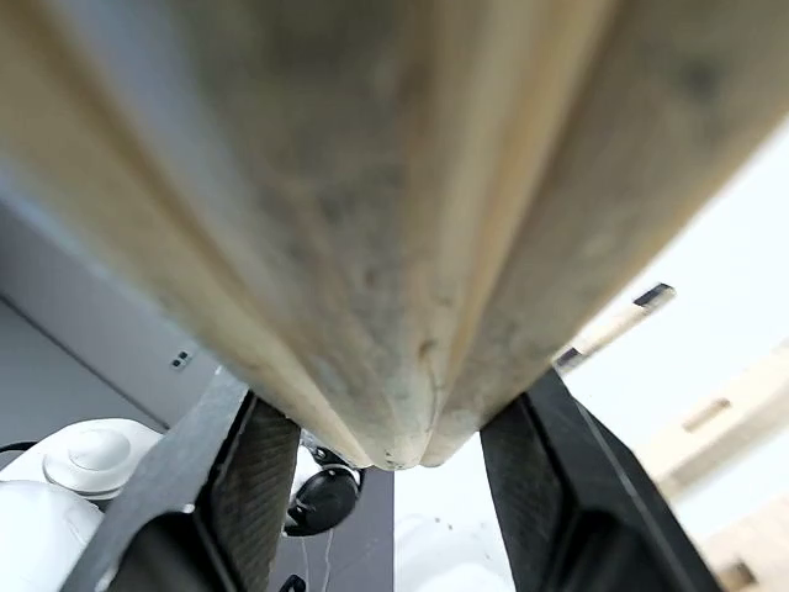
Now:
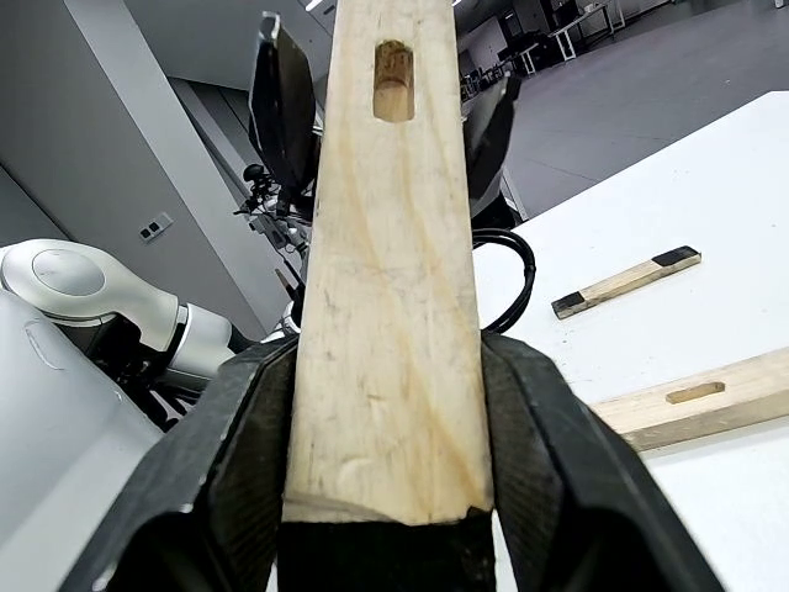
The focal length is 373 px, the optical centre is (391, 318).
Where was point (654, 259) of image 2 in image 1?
[634, 302]
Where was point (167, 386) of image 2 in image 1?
hidden
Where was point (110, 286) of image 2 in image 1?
[135, 452]
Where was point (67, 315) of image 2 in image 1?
[98, 490]
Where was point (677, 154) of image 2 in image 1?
hidden
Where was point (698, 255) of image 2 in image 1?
[672, 290]
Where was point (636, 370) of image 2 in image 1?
[642, 418]
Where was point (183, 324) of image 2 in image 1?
hidden
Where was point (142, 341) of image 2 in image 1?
hidden
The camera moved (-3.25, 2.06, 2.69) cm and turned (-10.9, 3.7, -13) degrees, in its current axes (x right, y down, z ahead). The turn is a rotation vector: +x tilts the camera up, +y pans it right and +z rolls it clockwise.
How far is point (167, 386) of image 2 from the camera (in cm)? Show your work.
Same point in image 1: hidden, so can't triangulate
Depth by eye: about 31.8 cm
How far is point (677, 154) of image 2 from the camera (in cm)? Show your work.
Same point in image 1: hidden, so can't triangulate
Depth by eye: about 56.6 cm
